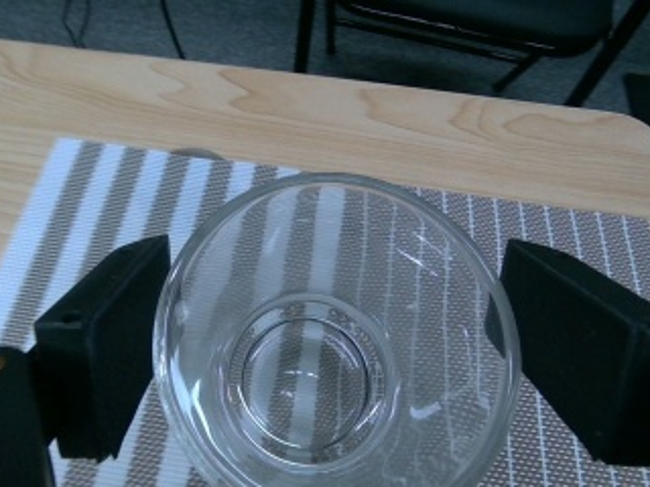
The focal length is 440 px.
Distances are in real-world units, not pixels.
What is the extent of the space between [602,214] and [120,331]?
0.772 ft

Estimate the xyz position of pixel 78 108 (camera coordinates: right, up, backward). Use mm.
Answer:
(-133, 73, -227)

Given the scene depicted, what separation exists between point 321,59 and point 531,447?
100.4 centimetres

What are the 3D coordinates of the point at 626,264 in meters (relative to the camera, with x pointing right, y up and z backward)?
(0.142, -0.010, -0.219)

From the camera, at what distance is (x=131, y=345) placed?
7.6cm

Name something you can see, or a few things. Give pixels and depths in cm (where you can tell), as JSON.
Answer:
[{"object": "mat", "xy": [112, 191], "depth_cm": 20.8}, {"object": "glass", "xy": [338, 329]}]

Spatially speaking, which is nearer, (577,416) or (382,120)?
(577,416)

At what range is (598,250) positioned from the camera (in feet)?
0.726

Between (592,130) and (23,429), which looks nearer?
(23,429)

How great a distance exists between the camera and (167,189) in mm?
212

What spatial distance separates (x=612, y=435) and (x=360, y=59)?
1083mm

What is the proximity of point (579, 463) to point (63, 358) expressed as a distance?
19.3 centimetres

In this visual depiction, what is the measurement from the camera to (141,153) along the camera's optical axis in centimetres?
21.9

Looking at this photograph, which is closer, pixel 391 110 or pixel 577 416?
pixel 577 416

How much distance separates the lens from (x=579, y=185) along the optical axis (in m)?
0.236

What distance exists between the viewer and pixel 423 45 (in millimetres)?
1078

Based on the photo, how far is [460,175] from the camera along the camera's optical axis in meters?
0.232

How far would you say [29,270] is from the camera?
0.615ft
